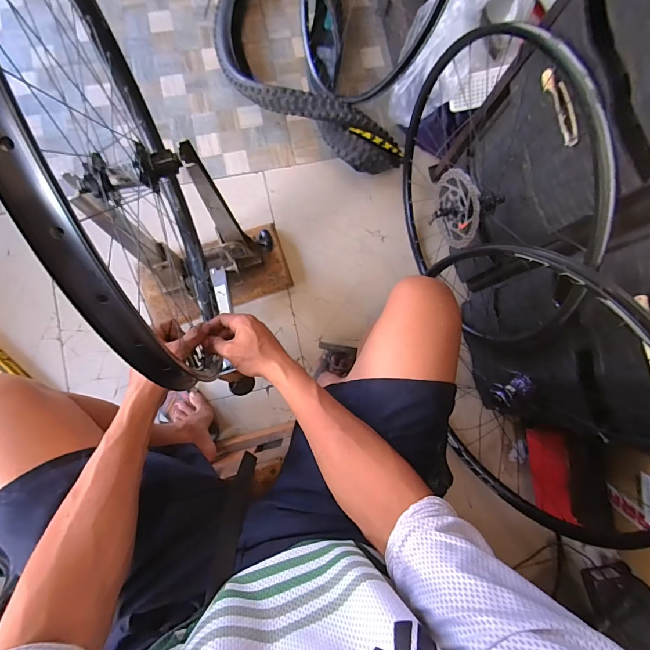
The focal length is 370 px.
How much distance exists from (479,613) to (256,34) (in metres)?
1.392

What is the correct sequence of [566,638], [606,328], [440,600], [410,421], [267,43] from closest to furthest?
[566,638] → [440,600] → [410,421] → [606,328] → [267,43]

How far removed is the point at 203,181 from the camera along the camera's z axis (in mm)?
559

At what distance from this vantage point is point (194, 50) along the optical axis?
3.547ft

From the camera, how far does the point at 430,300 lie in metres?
0.499

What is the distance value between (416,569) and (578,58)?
655 mm

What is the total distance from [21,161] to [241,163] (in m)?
0.898

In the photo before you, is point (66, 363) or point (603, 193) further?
point (66, 363)

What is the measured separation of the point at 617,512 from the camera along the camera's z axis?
746 mm

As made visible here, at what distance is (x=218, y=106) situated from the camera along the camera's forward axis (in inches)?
42.46

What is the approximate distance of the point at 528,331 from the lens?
0.695 metres

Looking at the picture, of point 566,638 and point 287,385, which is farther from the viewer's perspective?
point 287,385

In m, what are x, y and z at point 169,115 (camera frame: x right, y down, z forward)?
(-0.438, -0.589, 1.050)

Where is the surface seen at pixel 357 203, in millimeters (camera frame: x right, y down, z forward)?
(94, -347, 1070)

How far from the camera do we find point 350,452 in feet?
1.340

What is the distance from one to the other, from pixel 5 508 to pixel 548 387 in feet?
2.689

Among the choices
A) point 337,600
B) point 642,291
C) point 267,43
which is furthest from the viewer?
point 267,43

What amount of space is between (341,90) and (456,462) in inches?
45.28

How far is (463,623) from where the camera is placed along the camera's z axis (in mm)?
255

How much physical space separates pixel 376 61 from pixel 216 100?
484mm

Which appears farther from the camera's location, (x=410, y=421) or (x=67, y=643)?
(x=410, y=421)

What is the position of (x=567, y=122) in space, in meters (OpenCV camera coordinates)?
(0.353, -0.294, 0.542)

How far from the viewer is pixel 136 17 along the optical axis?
3.523 ft
